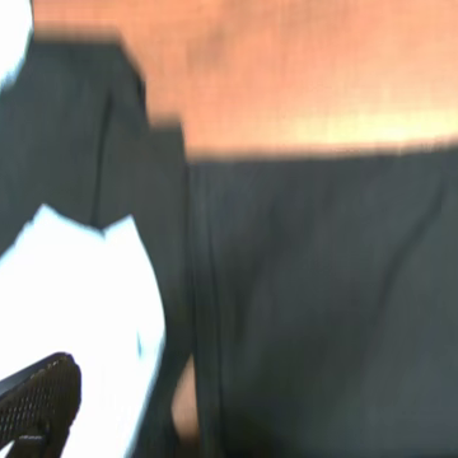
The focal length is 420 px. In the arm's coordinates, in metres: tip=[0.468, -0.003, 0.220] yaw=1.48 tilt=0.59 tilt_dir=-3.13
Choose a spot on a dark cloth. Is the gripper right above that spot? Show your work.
Dark cloth: at (396, 269)
Spot straight below the gripper: (297, 311)
Offset right in the image: about 0.077 m
Offset up in the image: about 0.035 m
Image right, in the arm's axes = (cos(yaw), sin(yaw)) = (cos(1.48), sin(1.48)) = (0.091, 0.996)
Image up, in the arm's axes = (-sin(yaw), cos(yaw)) = (-0.996, 0.091)
Move = offset right * image right + offset up * image up = 0.077 * (0.091, 0.996) + 0.035 * (-0.996, 0.091) = (-0.028, 0.080) m
New position = tip + move = (0.468, -0.003) + (-0.028, 0.080) = (0.440, 0.077) m
Length of the move = sqrt((-0.028)^2 + 0.080^2) = 0.085 m
Lined up (within 0.02 m)? 0.085 >= 0.02, so no
